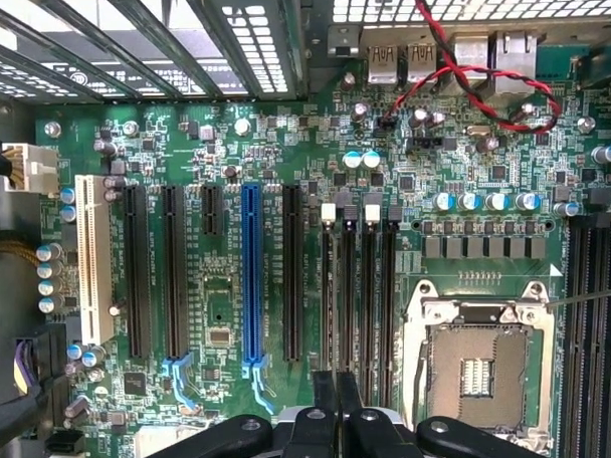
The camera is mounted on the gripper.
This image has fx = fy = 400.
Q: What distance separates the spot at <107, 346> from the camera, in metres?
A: 0.213
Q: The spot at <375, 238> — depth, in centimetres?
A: 20.2
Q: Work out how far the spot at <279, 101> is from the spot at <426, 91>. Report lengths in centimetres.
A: 7.4
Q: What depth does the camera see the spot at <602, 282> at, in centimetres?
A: 19.9
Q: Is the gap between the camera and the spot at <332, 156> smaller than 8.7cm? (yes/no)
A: no
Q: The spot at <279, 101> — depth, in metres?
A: 0.202
